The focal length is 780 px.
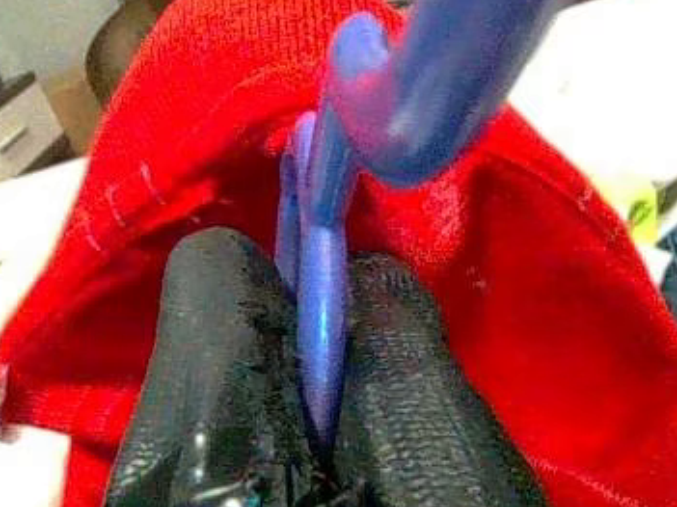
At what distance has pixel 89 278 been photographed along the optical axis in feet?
0.41

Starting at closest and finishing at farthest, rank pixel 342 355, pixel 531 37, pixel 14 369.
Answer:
pixel 531 37
pixel 342 355
pixel 14 369

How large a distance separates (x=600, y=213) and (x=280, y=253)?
0.05 meters

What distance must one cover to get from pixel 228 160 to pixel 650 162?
360 mm

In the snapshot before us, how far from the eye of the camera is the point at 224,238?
8.3 cm

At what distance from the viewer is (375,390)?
6.8 cm

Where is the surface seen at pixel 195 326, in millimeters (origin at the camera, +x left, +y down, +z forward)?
(12, 6, 68)

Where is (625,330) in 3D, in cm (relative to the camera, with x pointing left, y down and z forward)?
(-4.2, 1.1, 12.3)

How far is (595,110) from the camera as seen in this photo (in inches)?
19.66

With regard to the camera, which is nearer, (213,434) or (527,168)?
(213,434)

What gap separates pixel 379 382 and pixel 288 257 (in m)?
0.03

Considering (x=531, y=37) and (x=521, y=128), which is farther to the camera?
(x=521, y=128)

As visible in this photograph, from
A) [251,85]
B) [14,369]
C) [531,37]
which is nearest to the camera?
[531,37]

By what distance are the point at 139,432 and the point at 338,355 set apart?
19mm

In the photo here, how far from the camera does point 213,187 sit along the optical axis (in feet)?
0.36

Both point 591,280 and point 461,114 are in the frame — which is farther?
point 591,280

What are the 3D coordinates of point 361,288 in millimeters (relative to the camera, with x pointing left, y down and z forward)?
(-2, 4, 81)

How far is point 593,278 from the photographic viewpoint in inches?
4.71

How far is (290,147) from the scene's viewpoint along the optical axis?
9.2 cm

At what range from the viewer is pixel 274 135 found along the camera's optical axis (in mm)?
102

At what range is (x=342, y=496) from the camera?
62 millimetres

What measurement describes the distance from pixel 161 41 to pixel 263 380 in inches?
3.73

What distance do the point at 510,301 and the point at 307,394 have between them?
6.3 cm
